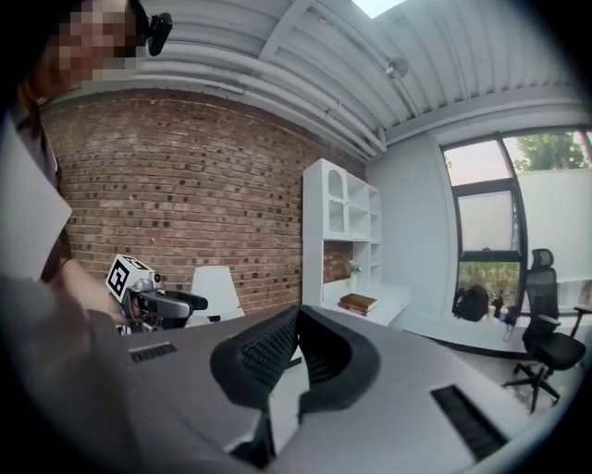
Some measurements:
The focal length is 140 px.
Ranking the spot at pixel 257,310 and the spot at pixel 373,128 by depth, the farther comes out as the spot at pixel 373,128.
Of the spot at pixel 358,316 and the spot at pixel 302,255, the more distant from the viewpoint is the spot at pixel 302,255.
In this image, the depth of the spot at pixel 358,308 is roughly 32.4 inches.
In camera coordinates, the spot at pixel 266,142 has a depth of 43.9 inches.
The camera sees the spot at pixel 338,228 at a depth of 44.7 inches.
